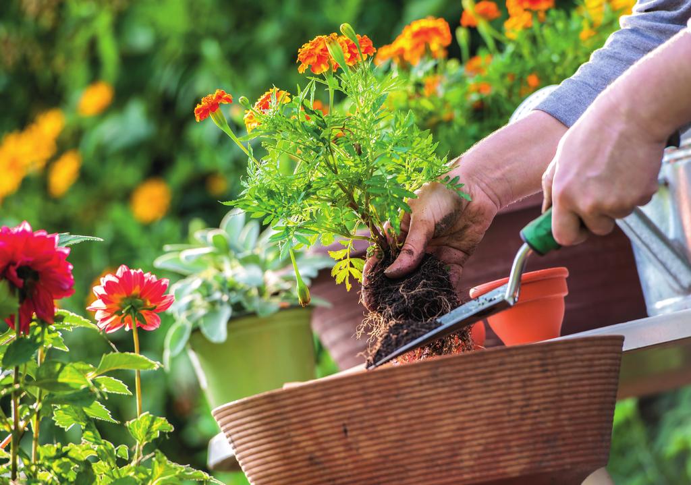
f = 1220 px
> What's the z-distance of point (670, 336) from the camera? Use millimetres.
Roughly 1134 mm.
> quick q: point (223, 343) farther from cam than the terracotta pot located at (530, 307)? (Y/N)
Y
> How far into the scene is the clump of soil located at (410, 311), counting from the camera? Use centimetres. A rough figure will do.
122 cm from the camera.
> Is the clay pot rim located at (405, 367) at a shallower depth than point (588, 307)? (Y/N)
Y
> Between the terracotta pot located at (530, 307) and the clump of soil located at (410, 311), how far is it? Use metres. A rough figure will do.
Close to 0.13 m.
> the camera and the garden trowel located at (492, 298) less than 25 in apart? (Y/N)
N
